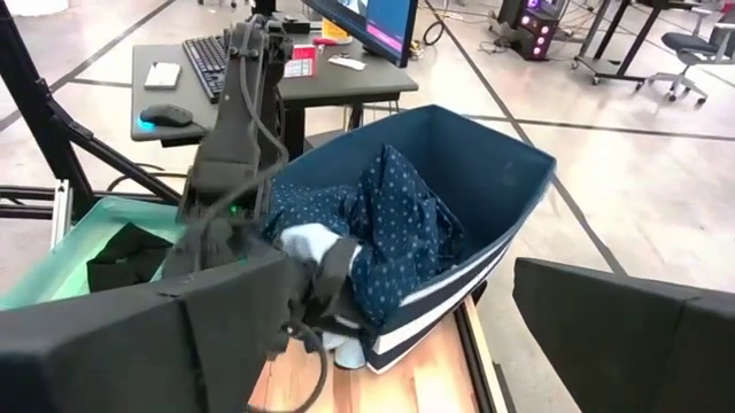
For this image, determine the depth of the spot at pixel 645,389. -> 6.5 cm
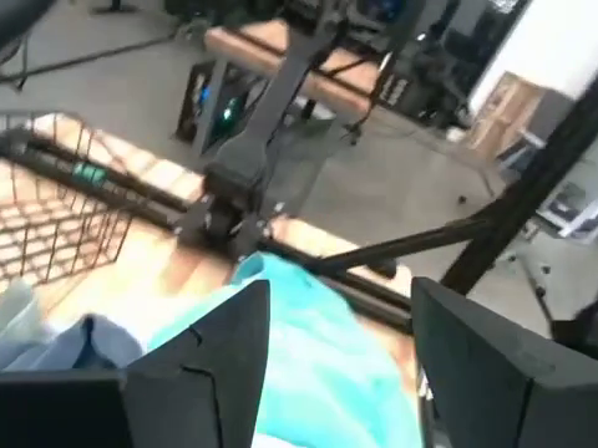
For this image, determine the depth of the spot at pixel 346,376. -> 38.1 cm
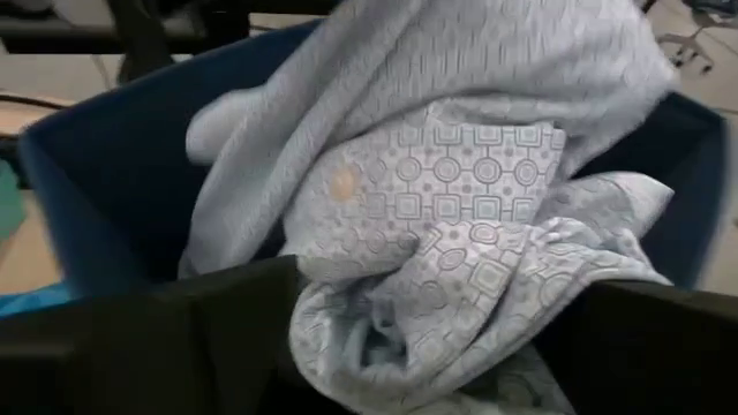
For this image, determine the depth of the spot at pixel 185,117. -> 26.4 cm
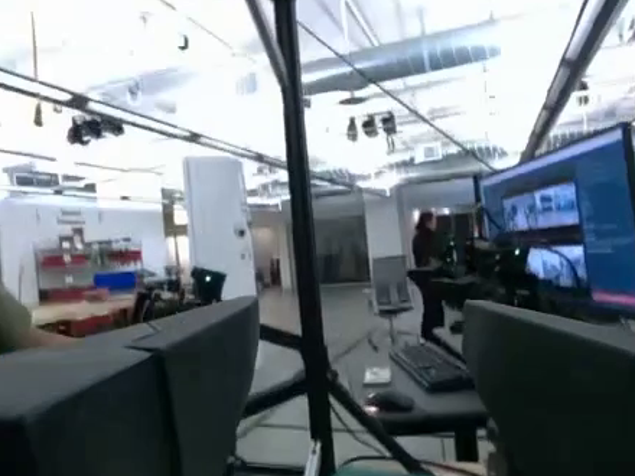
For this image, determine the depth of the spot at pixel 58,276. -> 518.7 cm
